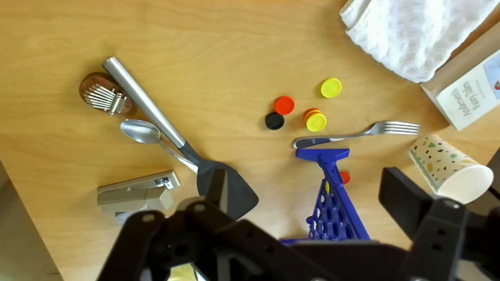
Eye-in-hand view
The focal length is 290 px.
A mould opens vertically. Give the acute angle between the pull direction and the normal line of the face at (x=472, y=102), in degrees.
6

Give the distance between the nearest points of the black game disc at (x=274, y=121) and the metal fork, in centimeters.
4.9

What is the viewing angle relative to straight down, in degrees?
35

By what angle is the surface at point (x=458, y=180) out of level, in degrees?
7

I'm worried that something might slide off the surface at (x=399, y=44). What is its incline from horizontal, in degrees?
3

